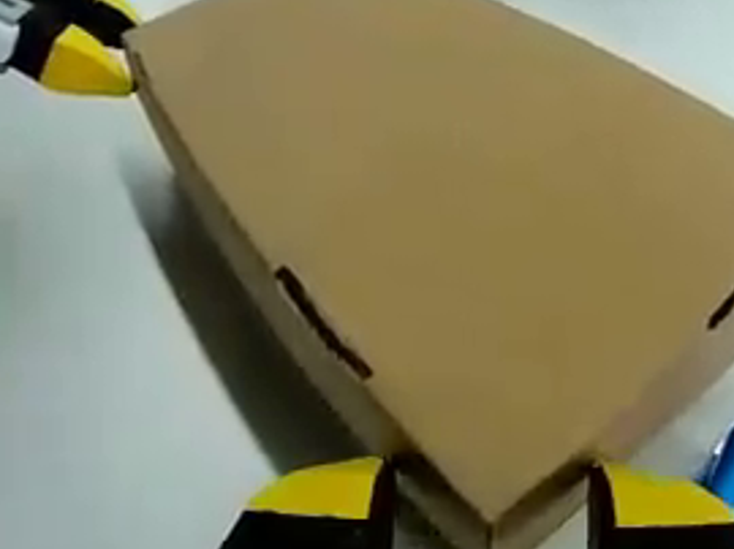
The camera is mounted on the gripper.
excess range of point (x=683, y=80) relative to point (x=61, y=428) ... 109 millimeters.
camera range to point (x=430, y=213) ... 145 millimeters.
point (x=53, y=28) camera distance ... 220 millimeters.
point (x=183, y=93) distance to camera ... 205 millimeters.
distance from camera to point (x=439, y=213) ... 144 millimeters.
